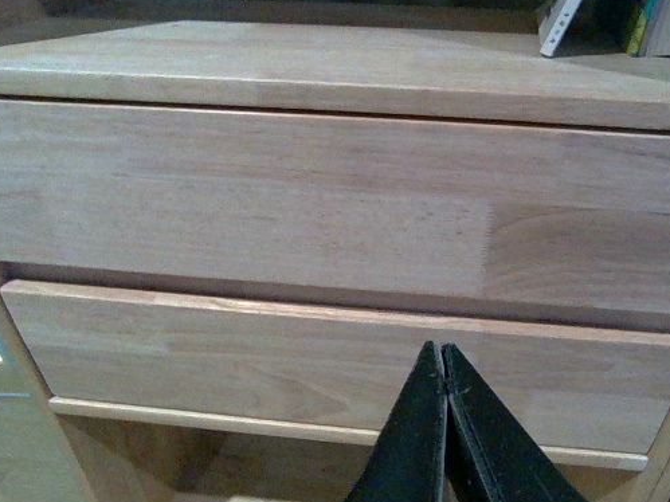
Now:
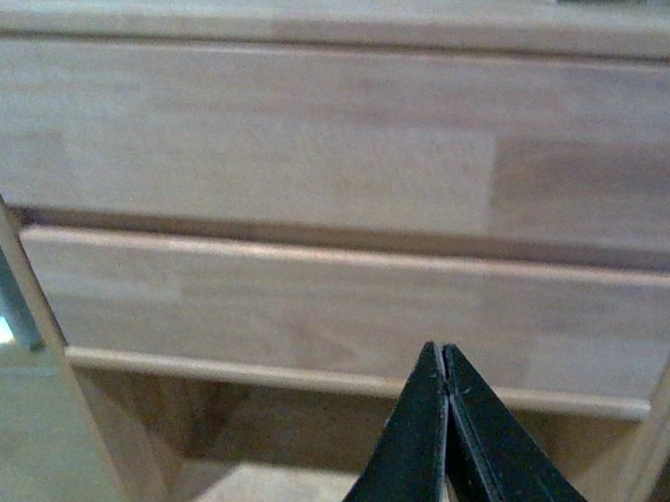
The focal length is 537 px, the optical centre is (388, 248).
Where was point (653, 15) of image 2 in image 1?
[651, 75]
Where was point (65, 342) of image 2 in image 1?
[49, 392]
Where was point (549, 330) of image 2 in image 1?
[545, 387]
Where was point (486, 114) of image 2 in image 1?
[480, 181]
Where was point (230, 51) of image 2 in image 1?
[214, 116]
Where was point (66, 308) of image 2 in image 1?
[49, 359]
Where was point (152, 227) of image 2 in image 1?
[137, 282]
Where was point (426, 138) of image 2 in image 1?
[418, 203]
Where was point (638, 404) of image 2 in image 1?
[636, 456]
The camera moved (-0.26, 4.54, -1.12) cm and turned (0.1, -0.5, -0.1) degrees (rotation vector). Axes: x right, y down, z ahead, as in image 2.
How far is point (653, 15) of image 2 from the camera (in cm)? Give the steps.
Match in image 1: (651, 75)
Lens distortion: small
With the camera's turn undone = (651, 75) rotated by (-0.1, 0.5, 0.1) degrees = (657, 76)
Disparity in y = 76 - 15 = 61 px
Pixels from centre = 76 - 248 = -172 px
Depth = (focal length * move down - pixels from centre * move ahead) / disparity = (537 * 4.54 - (-172) * (-1.12)) / 61 = (2437.98 - 192.64) / 61 = 2245.34 / 61 = 36.8 cm
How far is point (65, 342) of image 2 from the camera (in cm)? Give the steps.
Match in image 1: (49, 392)
Lens distortion: small
With the camera's turn undone = (49, 392) rotated by (-0.1, 0.5, 0.1) degrees = (55, 392)
Disparity in y = 392 - 342 = 50 px
Pixels from centre = 392 - 248 = 144 px
Depth = (focal length * move down - pixels from centre * move ahead) / disparity = (537 * 4.54 - 144 * (-1.12)) / 50 = (2437.98 - (-161.28)) / 50 = 2599.26 / 50 = 52.0 cm
